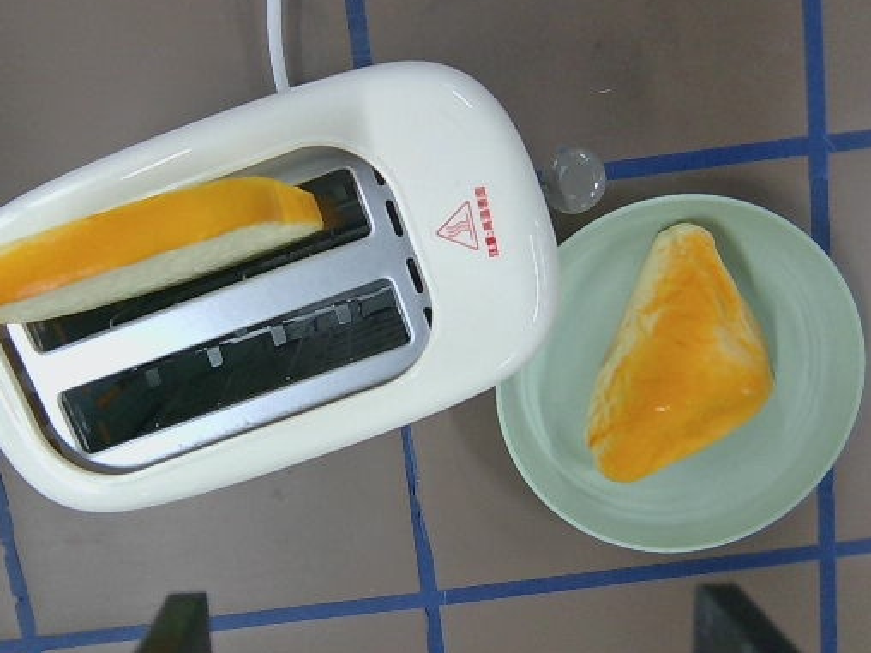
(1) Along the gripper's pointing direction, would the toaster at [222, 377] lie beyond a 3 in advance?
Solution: yes
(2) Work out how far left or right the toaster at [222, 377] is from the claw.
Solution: left: 81 mm
